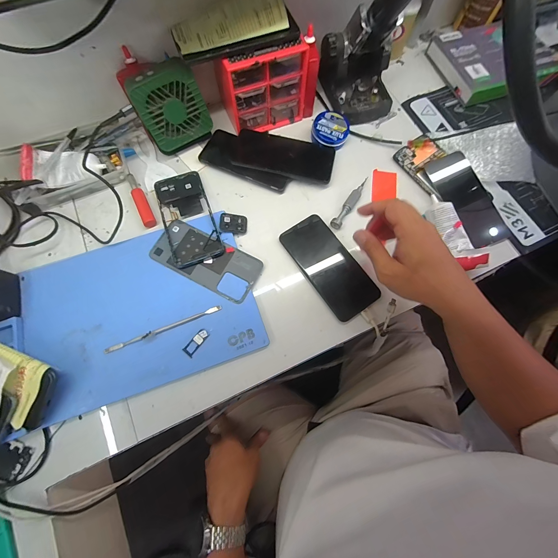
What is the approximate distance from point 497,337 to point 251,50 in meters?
0.48

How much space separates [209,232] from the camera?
15.98 inches

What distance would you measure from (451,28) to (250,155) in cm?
52.7

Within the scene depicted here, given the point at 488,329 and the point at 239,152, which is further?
the point at 239,152

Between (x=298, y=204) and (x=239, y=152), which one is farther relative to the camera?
(x=239, y=152)

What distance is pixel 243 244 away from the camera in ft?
1.34

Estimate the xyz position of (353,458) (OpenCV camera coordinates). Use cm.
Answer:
(10.1, 24.3, 35.6)

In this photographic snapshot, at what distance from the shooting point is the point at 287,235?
0.41 meters

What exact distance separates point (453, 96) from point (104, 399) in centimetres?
76.8

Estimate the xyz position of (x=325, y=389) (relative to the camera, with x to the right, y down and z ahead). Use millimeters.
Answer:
(108, 256, 611)

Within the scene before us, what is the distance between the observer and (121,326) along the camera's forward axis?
36.5 centimetres

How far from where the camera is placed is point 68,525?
0.32 metres

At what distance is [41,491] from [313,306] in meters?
0.40

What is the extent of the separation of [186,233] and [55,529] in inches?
15.40

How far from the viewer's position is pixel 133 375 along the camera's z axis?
34.3 centimetres

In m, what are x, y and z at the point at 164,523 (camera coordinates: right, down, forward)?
(-0.229, 0.487, 0.524)

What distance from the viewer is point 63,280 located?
38.3 cm

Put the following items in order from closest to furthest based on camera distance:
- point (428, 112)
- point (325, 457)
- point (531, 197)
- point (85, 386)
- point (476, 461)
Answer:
point (476, 461) < point (85, 386) < point (325, 457) < point (531, 197) < point (428, 112)

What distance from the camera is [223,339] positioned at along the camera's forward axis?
0.36m

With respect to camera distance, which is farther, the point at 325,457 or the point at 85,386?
the point at 325,457

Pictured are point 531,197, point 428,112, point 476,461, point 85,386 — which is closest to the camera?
point 476,461

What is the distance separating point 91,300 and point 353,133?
50.0 cm

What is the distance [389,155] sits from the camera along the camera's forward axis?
0.46 metres
